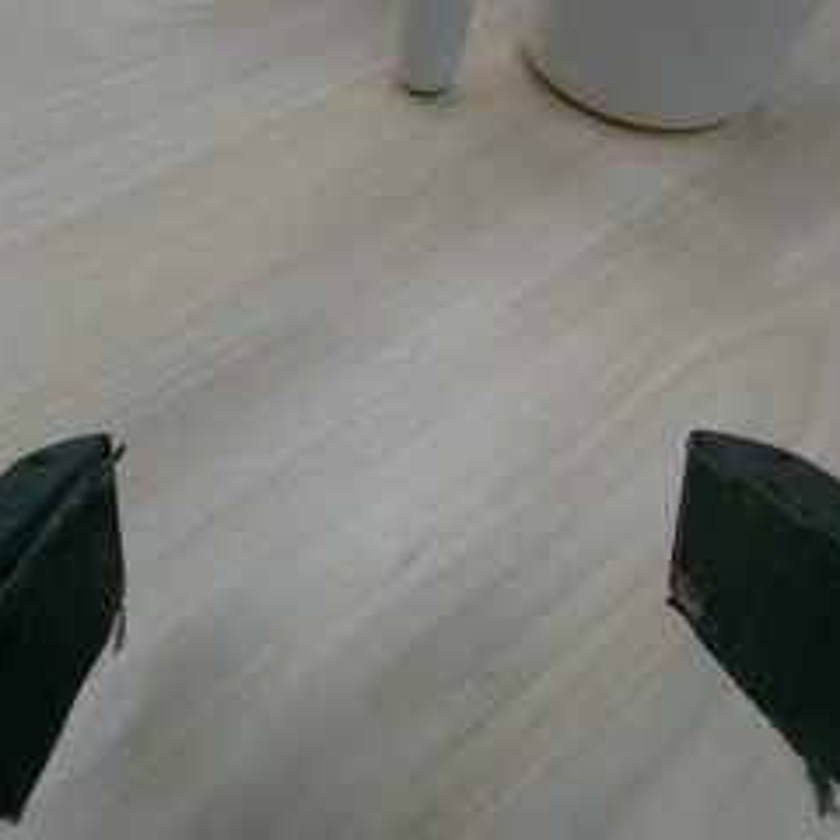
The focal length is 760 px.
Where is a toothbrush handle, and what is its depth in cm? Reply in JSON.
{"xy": [428, 78], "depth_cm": 20.2}
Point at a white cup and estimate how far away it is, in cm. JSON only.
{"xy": [666, 61], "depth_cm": 18.7}
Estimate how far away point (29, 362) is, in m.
0.15
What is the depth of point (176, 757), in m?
0.12
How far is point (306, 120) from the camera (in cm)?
19.9
